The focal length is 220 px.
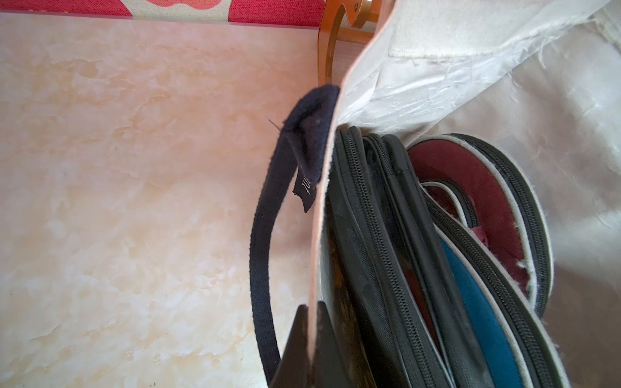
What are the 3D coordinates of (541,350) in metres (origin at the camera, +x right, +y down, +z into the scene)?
(0.103, 0.066, 0.095)

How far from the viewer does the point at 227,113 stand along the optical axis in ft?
1.071

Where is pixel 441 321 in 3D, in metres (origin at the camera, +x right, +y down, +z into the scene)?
(0.063, 0.058, 0.102)

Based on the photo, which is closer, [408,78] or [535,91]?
[408,78]

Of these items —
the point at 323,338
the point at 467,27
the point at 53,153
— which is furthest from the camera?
the point at 53,153

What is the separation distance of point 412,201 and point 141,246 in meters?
0.302

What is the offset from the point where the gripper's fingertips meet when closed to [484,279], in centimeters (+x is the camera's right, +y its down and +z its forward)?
(9.6, -0.5, 2.2)

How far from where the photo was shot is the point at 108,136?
0.288 metres

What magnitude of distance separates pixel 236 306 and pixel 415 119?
0.889 ft

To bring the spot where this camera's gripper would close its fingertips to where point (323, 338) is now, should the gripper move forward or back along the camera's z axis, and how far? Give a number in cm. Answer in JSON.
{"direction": "back", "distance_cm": 2.4}

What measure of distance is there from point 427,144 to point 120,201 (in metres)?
0.348

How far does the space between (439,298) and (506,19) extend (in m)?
0.130

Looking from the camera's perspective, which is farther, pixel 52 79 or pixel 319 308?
pixel 52 79

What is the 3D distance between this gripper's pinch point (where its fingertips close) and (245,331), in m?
0.213

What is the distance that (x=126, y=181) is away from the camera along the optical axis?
0.279 metres

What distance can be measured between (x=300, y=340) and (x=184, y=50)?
41.1cm

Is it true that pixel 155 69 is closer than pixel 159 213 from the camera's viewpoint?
No

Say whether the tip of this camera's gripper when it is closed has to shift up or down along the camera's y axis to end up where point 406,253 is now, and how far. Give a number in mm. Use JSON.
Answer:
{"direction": "up", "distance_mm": 18}

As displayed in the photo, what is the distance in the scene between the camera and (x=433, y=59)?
0.113 meters

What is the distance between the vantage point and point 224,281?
27.1cm

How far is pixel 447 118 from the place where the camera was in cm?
18.8

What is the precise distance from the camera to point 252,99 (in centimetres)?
33.9

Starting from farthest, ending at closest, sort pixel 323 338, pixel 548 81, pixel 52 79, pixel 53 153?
pixel 52 79, pixel 53 153, pixel 548 81, pixel 323 338

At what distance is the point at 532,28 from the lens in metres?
0.115

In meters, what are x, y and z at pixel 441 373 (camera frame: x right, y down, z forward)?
(0.055, 0.070, 0.088)

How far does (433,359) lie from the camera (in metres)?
0.090

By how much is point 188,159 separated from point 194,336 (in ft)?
0.679
